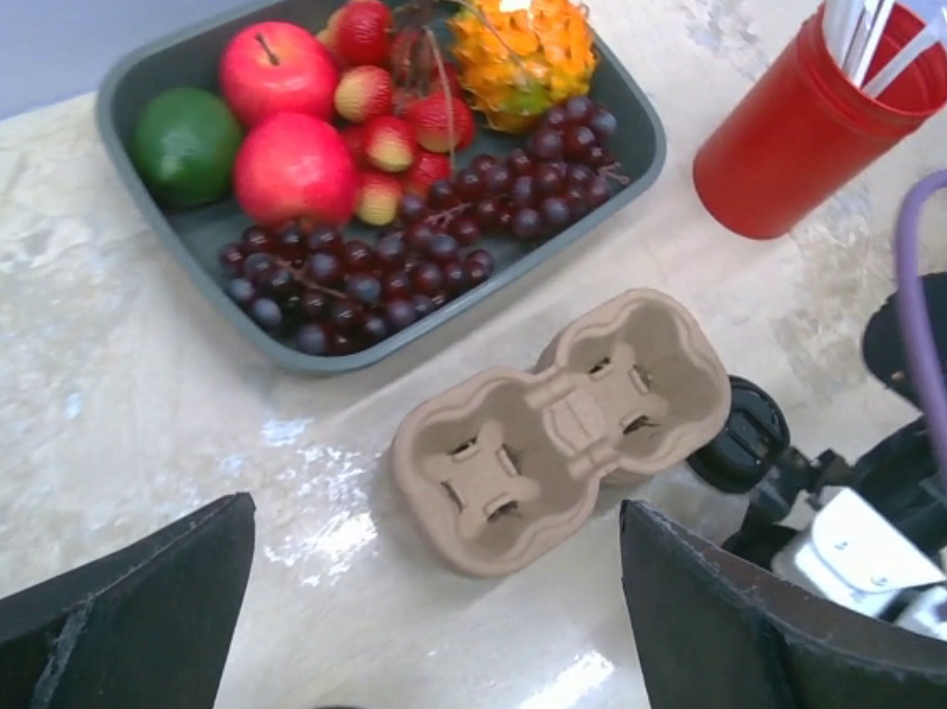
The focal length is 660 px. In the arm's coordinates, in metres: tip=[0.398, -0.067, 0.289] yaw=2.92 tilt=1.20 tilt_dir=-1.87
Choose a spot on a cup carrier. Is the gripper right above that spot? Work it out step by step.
Cup carrier: at (569, 422)
Spot straight below the gripper: (369, 593)
Error right in the image ≈ 0.105 m
Error up in the image ≈ 0.091 m
Image right, in the arm's axes = (cos(yaw), sin(yaw)) = (cos(2.92), sin(2.92)) = (-0.976, 0.220)
Image up, in the arm's axes = (-sin(yaw), cos(yaw)) = (-0.220, -0.976)
Move = error right × image right + error up × image up = 0.105 × (-0.976, 0.220) + 0.091 × (-0.220, -0.976) = (-0.122, -0.066) m
Goal = tip + move = (0.398, -0.067) + (-0.122, -0.066) = (0.276, -0.133) m
Length of the move = √((-0.122)² + (-0.066)²) = 0.139 m
Lined up (within 0.02 m)? 0.139 ≥ 0.02, so no
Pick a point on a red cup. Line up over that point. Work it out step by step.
Red cup: at (806, 127)
Spot straight below the gripper: (369, 593)
Error right in the image ≈ 0.281 m
Error up in the image ≈ 0.307 m
Image right, in the arm's axes = (cos(yaw), sin(yaw)) = (cos(2.92), sin(2.92)) = (-0.976, 0.220)
Image up, in the arm's axes = (-sin(yaw), cos(yaw)) = (-0.220, -0.976)
Move = error right × image right + error up × image up = 0.281 × (-0.976, 0.220) + 0.307 × (-0.220, -0.976) = (-0.342, -0.238) m
Goal = tip + move = (0.398, -0.067) + (-0.342, -0.238) = (0.056, -0.305) m
Length of the move = √((-0.342)² + (-0.238)²) = 0.417 m
Lined up already (within 0.02 m)? 0.417 ≥ 0.02, so no
